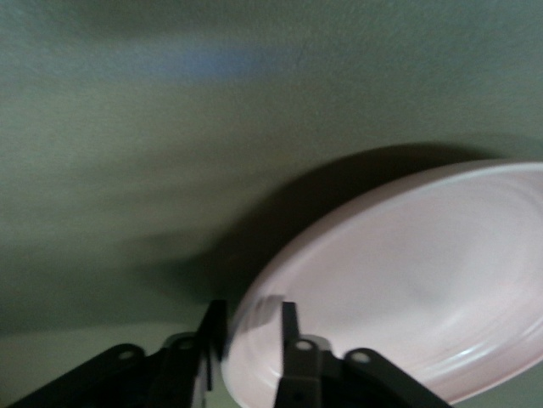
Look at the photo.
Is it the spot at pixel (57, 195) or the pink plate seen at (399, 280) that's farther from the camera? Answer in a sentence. Of the two, the spot at pixel (57, 195) and the pink plate seen at (399, 280), the farther is the pink plate seen at (399, 280).
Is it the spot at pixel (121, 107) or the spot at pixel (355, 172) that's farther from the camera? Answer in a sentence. Of the two, the spot at pixel (121, 107) and the spot at pixel (355, 172), the farther is the spot at pixel (355, 172).
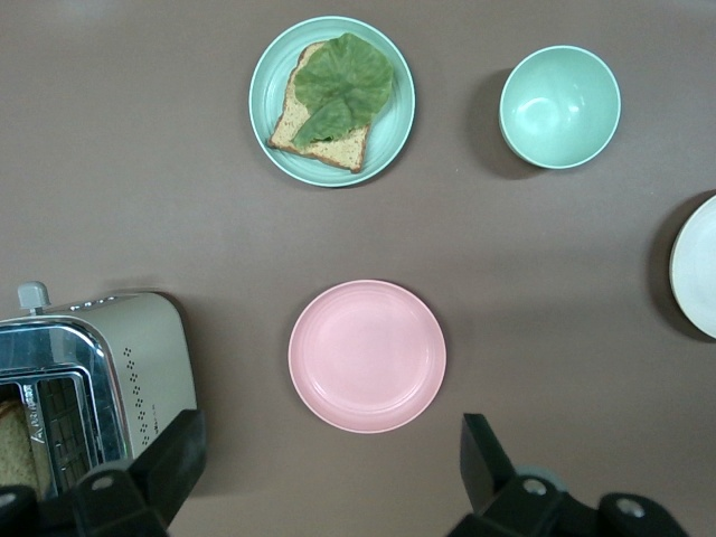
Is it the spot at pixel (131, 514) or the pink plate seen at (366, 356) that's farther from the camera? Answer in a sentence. Of the two, the spot at pixel (131, 514) and the pink plate seen at (366, 356), the farther is the pink plate seen at (366, 356).
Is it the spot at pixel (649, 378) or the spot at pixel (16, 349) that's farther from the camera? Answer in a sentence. Of the two, the spot at pixel (649, 378) and the spot at pixel (16, 349), the farther is the spot at pixel (649, 378).
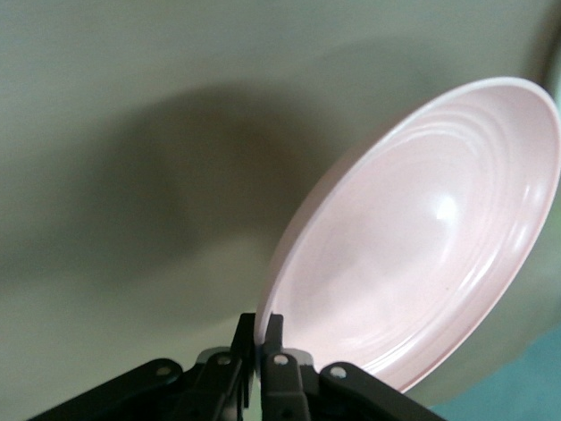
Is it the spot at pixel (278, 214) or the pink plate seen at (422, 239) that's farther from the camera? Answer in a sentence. Of the two, the spot at pixel (278, 214) and the pink plate seen at (422, 239), the farther is the spot at pixel (278, 214).
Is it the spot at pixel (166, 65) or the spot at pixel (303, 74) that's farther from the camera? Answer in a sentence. Of the two, the spot at pixel (166, 65) and the spot at pixel (303, 74), the farther is the spot at pixel (303, 74).
